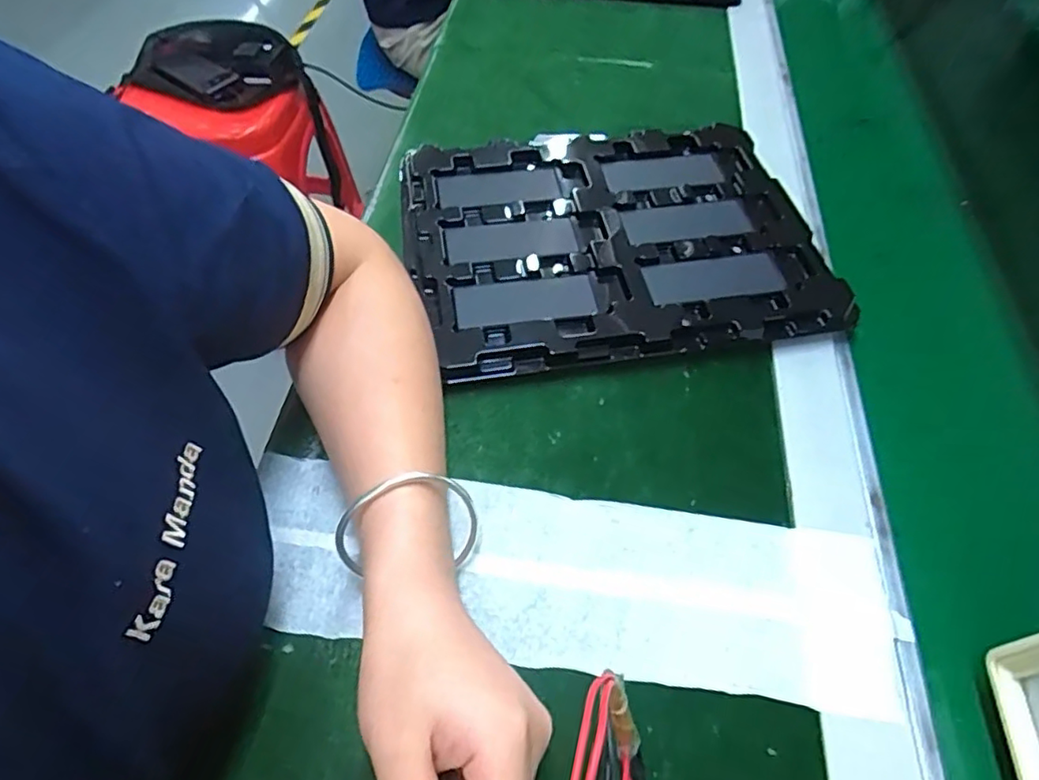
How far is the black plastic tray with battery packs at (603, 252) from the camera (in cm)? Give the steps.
Edges: (407, 270), (801, 217)
Actual size ≈ 29.2 cm
Apparent size = √((801 − 407)² + (270 − 217)²) = 398 px
Focal length ≈ 610 px
Depth = focal length × actual size / apparent size = 610 × 29.2 / 398 = 44.8 cm
